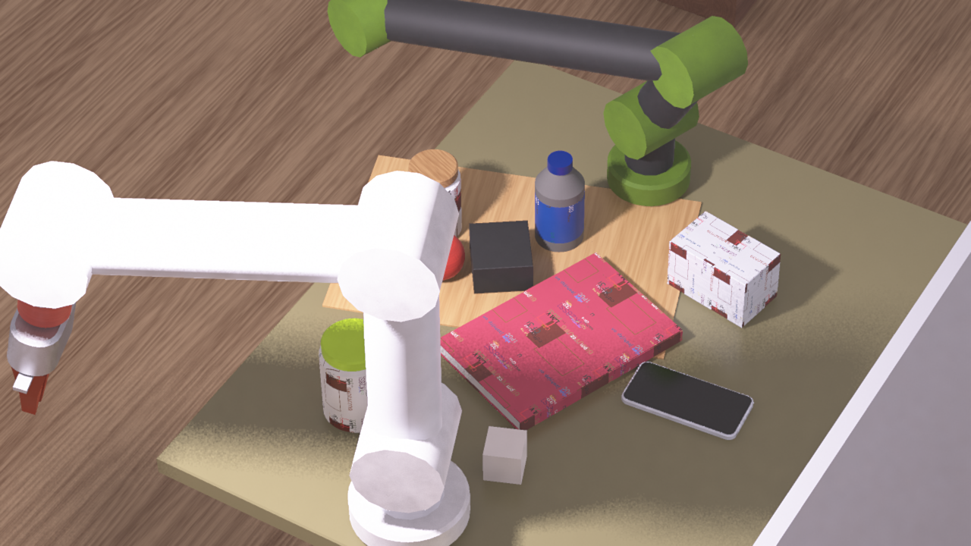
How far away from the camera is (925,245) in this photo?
3203mm

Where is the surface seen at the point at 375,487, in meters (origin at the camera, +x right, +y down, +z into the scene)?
(-0.117, 0.228, 2.808)

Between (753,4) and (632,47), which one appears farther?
(753,4)

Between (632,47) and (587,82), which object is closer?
(632,47)

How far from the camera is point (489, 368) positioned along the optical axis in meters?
3.040

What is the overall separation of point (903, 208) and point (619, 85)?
141.4cm

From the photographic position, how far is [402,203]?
2594 millimetres

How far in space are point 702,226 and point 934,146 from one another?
4.812 feet

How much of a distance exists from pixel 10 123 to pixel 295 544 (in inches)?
42.48

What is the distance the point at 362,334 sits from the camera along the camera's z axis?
2947 millimetres

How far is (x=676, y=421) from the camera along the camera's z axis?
3003mm

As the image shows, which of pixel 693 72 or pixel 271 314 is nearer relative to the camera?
pixel 693 72

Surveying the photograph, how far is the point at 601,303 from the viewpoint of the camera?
10.209 ft

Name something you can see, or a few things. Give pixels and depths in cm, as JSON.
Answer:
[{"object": "box", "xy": [723, 268], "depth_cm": 307.3}]

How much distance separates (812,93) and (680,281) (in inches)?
60.08

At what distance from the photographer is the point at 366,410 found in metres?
2.858

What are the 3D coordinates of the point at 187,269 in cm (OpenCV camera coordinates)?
(-29.8, -0.3, 263.8)

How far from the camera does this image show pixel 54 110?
458.3 cm
